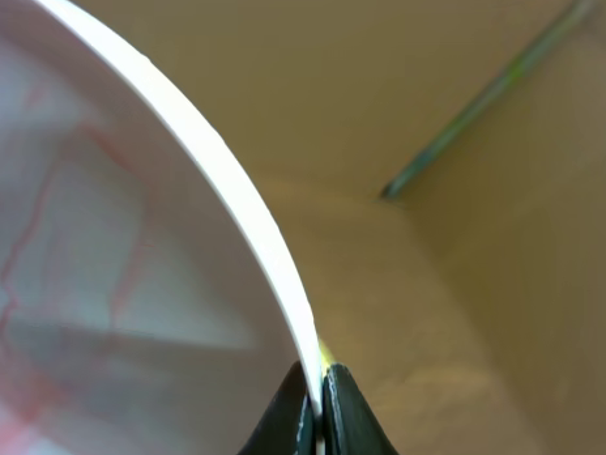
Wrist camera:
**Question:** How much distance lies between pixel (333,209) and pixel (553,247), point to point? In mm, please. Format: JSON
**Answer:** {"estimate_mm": 357}

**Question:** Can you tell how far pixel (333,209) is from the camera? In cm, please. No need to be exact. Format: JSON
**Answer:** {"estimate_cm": 75}

